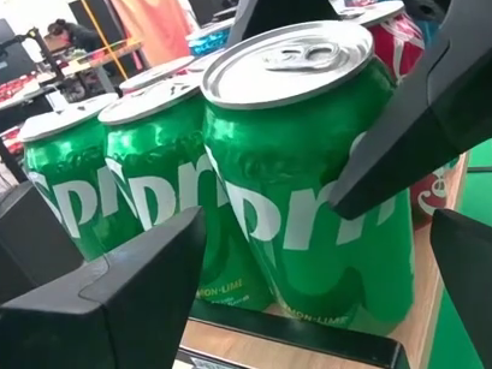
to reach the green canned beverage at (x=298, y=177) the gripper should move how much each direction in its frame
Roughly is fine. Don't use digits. Left: one centimetre; up: one centimetre; forward: one centimetre.
